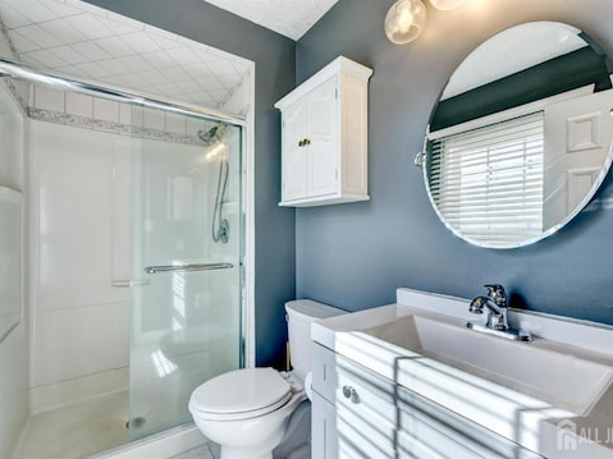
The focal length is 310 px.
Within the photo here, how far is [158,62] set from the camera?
1772mm

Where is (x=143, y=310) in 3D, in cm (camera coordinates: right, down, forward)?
(-93, 46, 168)

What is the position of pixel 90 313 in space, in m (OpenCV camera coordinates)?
(-1.61, 0.63, 2.14)

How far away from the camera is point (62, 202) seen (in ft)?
6.71

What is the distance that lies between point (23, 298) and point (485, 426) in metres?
2.48

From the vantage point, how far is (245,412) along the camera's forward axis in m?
1.28

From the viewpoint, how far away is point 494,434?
2.02ft

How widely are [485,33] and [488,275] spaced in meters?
0.85

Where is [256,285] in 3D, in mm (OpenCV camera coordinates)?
(-315, 350, 1877)

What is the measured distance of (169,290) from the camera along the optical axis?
1754mm

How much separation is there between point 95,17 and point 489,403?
2.09 m

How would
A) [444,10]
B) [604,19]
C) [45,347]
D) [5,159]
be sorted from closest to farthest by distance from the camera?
[604,19] < [444,10] < [5,159] < [45,347]

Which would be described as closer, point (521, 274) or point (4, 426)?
point (521, 274)

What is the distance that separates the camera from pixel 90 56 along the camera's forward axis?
5.53 ft

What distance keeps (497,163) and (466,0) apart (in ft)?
2.02

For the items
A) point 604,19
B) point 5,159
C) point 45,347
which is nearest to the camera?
point 604,19

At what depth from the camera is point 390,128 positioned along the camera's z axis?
4.69 ft

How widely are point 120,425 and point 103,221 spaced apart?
1393mm

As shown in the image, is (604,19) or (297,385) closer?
(604,19)

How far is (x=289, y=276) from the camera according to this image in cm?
201

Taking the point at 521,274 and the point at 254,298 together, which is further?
the point at 254,298

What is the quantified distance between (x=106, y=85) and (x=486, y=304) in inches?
73.3

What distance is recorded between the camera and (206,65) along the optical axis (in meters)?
1.83
